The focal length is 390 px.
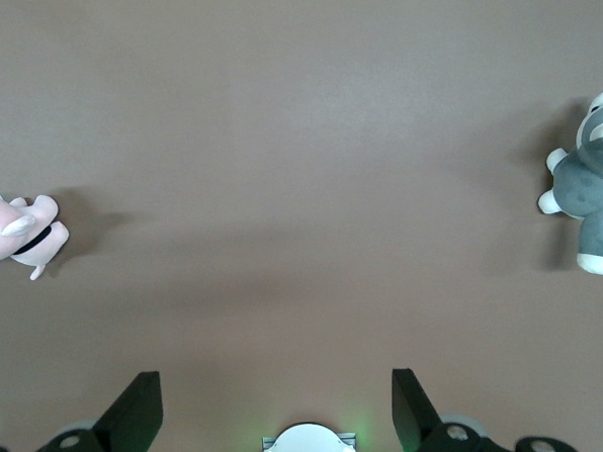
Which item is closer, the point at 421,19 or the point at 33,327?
the point at 421,19

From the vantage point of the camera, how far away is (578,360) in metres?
0.732

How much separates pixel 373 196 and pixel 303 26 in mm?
303

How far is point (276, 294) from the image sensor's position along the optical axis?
719mm

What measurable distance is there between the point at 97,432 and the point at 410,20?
0.695m

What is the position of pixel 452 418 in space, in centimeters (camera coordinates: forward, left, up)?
(75.4, -29.6, -37.7)

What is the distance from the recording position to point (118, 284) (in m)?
0.719

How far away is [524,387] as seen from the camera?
743 mm

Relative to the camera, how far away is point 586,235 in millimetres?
604

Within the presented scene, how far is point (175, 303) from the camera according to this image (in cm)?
72.4

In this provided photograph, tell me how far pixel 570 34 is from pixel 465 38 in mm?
168

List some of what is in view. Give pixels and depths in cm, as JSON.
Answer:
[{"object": "puppy", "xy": [16, 231], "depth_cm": 56.4}, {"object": "husky", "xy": [593, 196], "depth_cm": 59.2}]

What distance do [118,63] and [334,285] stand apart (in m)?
0.530

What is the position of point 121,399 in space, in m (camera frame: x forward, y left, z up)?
(0.125, 0.058, -0.056)

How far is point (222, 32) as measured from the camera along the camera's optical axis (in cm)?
64.2

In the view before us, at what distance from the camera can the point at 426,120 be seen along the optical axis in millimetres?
661

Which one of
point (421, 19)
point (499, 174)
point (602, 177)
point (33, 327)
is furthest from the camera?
point (33, 327)

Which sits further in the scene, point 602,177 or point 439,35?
point 439,35
